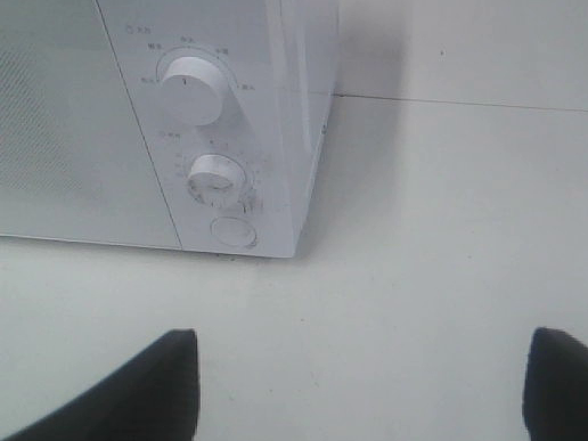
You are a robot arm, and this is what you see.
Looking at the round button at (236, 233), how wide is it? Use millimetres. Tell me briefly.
From the image, the width of the round button at (236, 233) is estimated at 34 millimetres.
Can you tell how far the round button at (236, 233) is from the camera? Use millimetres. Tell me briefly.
The round button at (236, 233) lies at roughly 444 millimetres from the camera.
